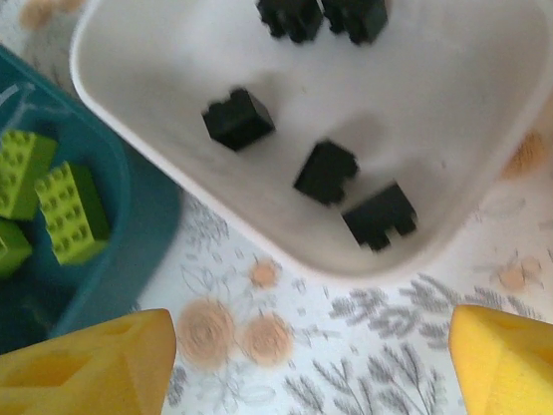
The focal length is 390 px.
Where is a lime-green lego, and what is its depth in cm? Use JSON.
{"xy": [78, 228], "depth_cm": 25.3}
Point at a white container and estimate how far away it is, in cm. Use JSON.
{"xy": [434, 104], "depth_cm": 22.4}
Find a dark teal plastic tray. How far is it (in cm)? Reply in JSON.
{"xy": [49, 299], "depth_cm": 27.6}
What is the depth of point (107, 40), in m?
0.243
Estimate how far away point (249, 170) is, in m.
0.250
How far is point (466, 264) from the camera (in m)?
0.205
